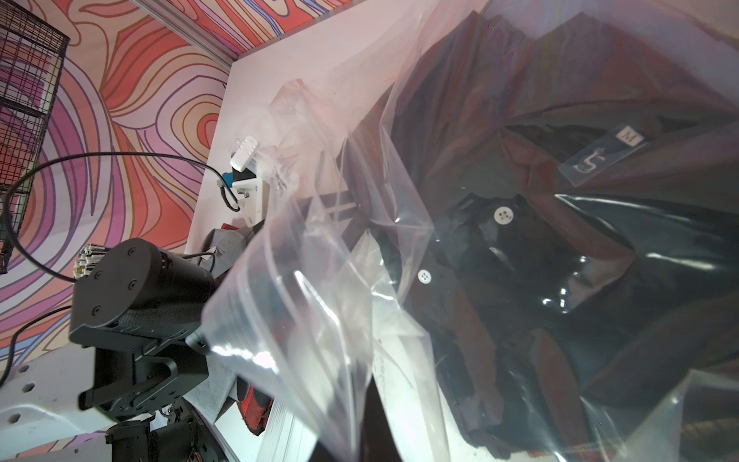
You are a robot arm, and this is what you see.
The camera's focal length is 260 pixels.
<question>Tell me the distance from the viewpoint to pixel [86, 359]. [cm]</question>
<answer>~21.5 cm</answer>
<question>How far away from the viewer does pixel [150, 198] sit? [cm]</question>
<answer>~63.8 cm</answer>
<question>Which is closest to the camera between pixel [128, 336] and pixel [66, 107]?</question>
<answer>pixel [128, 336]</answer>
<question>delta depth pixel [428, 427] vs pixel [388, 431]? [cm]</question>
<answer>~17.5 cm</answer>
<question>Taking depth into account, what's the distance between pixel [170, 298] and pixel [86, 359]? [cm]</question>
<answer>~10.0 cm</answer>
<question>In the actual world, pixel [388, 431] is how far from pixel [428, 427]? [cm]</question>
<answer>~22.2 cm</answer>
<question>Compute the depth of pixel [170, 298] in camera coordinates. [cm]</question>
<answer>~19.7 cm</answer>
